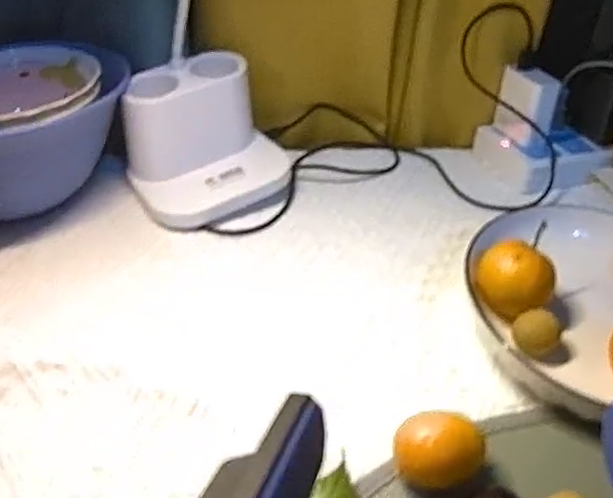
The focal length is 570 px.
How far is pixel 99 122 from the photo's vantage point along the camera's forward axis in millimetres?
335

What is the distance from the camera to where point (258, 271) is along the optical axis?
1.084ft

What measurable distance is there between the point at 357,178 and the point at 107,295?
205 mm

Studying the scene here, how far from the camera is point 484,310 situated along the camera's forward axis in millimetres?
289

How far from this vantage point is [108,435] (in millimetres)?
234

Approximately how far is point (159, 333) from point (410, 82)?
276 millimetres

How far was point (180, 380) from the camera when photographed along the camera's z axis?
10.36 inches

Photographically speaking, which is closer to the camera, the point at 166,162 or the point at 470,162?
the point at 166,162

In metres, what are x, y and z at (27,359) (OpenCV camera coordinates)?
(-0.145, 0.052, 0.262)

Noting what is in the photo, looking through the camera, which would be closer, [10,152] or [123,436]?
[123,436]

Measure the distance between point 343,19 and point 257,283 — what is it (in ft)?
0.652

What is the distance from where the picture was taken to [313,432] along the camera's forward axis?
105 millimetres

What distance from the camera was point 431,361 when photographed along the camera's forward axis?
28.0 centimetres

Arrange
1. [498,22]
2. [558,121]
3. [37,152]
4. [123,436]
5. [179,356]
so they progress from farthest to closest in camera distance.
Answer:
1. [558,121]
2. [498,22]
3. [37,152]
4. [179,356]
5. [123,436]

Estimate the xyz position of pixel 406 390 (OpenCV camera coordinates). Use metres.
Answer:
(0.046, 0.068, 0.265)

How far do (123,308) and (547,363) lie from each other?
8.92 inches

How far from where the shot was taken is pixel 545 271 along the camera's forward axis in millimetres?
276

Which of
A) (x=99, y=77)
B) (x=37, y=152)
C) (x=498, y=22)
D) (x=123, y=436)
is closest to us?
(x=123, y=436)

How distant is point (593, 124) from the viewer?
1.435 feet

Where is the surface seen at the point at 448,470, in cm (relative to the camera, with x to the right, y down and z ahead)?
(5.1, 8.5, 20.2)

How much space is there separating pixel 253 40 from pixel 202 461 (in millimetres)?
289

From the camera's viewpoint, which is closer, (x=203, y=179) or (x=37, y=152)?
(x=37, y=152)

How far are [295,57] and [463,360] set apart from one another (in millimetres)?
252
